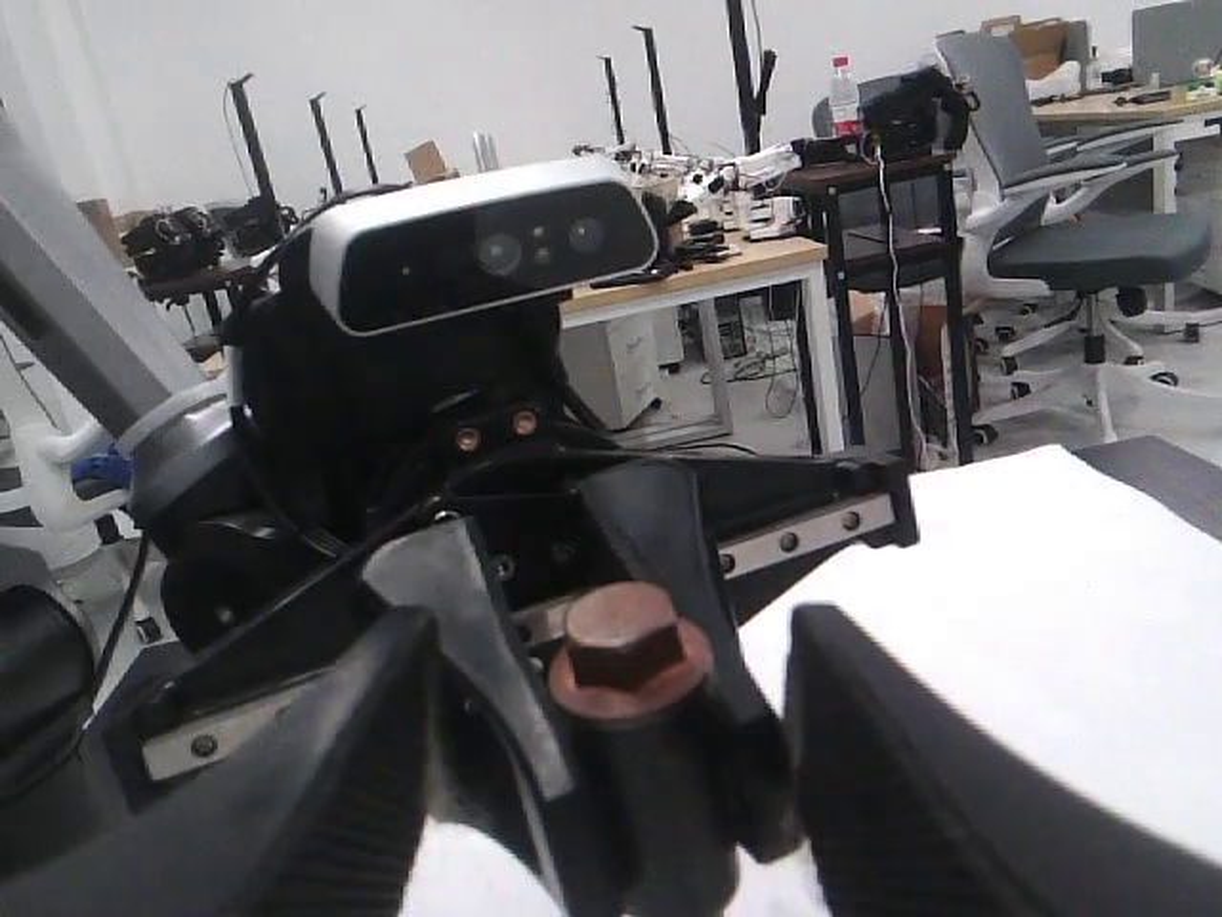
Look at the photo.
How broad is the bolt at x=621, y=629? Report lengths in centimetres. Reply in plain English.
1.5 centimeters wide.
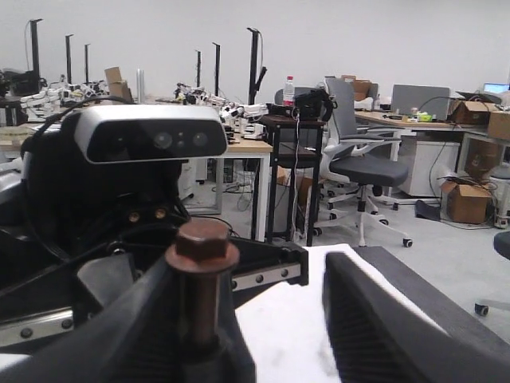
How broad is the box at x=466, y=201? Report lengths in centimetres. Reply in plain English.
34.9 centimeters wide.
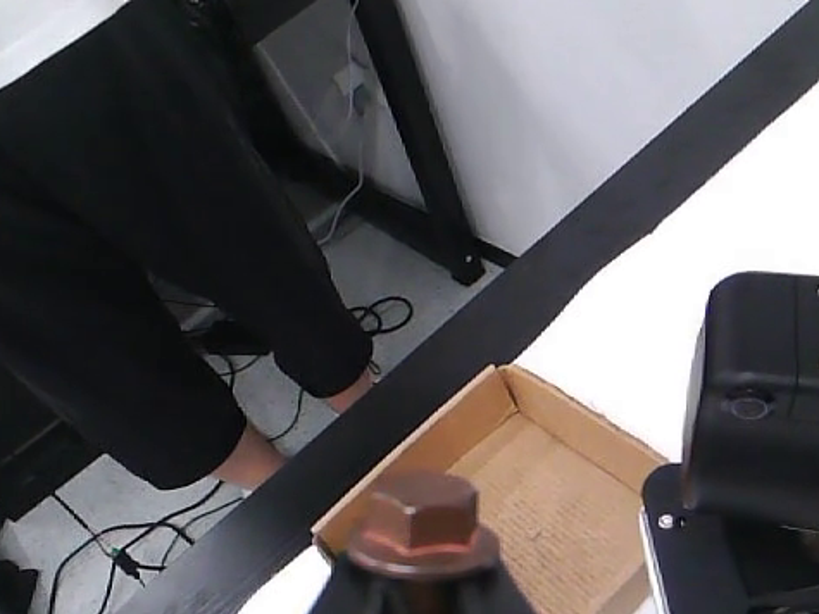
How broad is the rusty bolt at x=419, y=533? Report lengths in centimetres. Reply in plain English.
1.5 centimeters wide.
